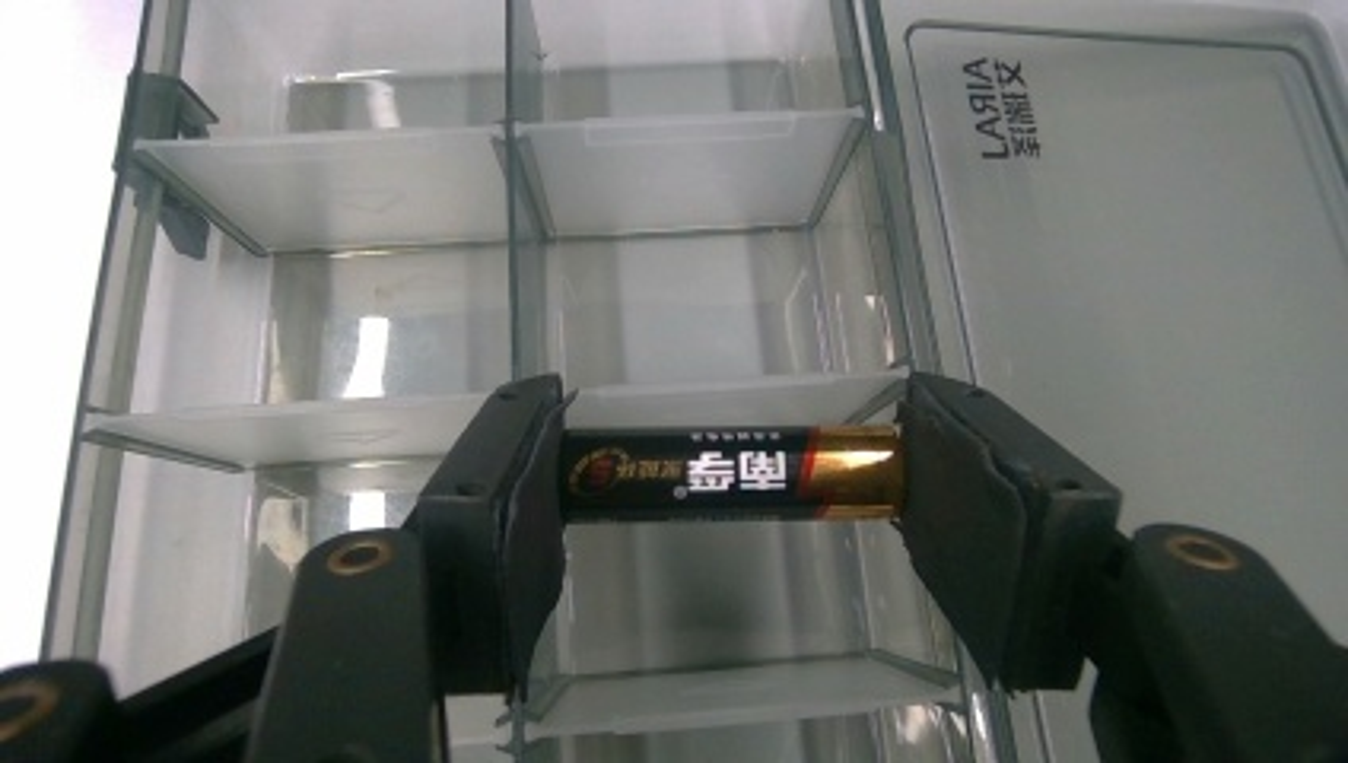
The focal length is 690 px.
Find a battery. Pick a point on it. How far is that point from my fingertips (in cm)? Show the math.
Where the fingertips would meet: pixel (727, 421), depth ≈ 11.2 cm
Battery: pixel (745, 472), depth ≈ 8.4 cm
Ahead = object depth − fingertip depth = 8.4 − 11.2 = -2.8 cm
Right of the fingertips ≈ 0.0 cm
Down from the fingertips ≈ 0.4 cm
Straight-line distance = √(ahead² + right² + down²) = √((-2.8)² + 0.0² + 0.4²) = 2.8 cm
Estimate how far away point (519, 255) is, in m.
0.12
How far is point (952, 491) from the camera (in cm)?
7.9
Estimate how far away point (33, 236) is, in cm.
15.7
